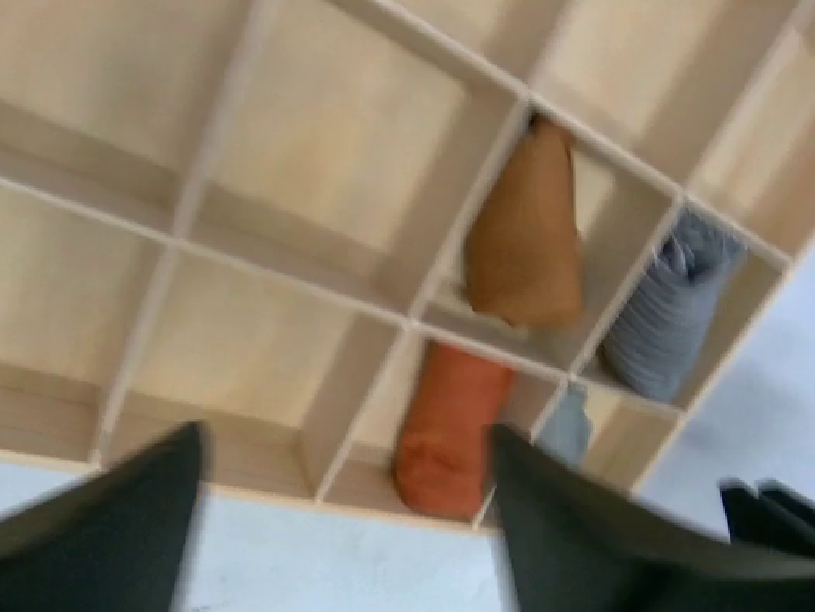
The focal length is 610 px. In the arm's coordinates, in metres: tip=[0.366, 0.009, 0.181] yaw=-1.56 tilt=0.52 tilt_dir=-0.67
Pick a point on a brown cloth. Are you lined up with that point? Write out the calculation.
Brown cloth: pixel (522, 243)
Spot straight below the gripper: (259, 271)
Gap right in the image ≈ 0.122 m
Gap up in the image ≈ 0.001 m
Image right, in the arm's axes = (cos(yaw), sin(yaw)) = (cos(-1.56), sin(-1.56)) = (0.011, -1.000)
Image up, in the arm's axes = (-sin(yaw), cos(yaw)) = (1.000, 0.011)
Move = gap right · image right + gap up · image up = 0.122 · (0.011, -1.000) + 0.001 · (1.000, 0.011) = (0.002, -0.122) m
Goal = tip + move = (0.366, 0.009) + (0.002, -0.122) = (0.368, -0.113) m
Distance to move = √(0.002² + (-0.122)²) = 0.122 m
Lined up (within 0.02 m)? 0.122 ≥ 0.02, so no
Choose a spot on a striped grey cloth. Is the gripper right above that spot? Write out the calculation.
Striped grey cloth: pixel (654, 340)
Spot straight below the gripper: (259, 271)
Gap right in the image ≈ 0.211 m
Gap up in the image ≈ -0.061 m
Image right, in the arm's axes = (cos(yaw), sin(yaw)) = (cos(-1.56), sin(-1.56)) = (0.011, -1.000)
Image up, in the arm's axes = (-sin(yaw), cos(yaw)) = (1.000, 0.011)
Move = gap right · image right + gap up · image up = 0.211 · (0.011, -1.000) + (-0.061) · (1.000, 0.011) = (-0.059, -0.212) m
Goal = tip + move = (0.366, 0.009) + (-0.059, -0.212) = (0.307, -0.203) m
Distance to move = √((-0.059)² + (-0.212)²) = 0.220 m
Lined up (within 0.02 m)? 0.220 ≥ 0.02, so no
